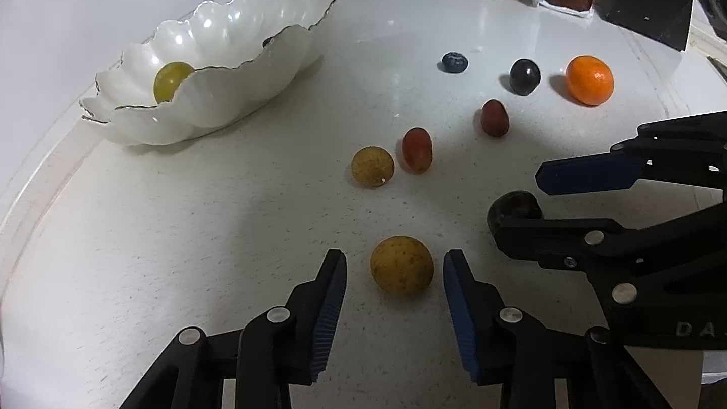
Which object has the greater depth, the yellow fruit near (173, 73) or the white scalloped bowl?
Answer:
The yellow fruit.
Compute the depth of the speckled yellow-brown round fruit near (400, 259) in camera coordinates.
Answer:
Roughly 12.2 centimeters.
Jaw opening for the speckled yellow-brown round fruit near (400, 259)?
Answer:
Roughly 2.6 centimeters.
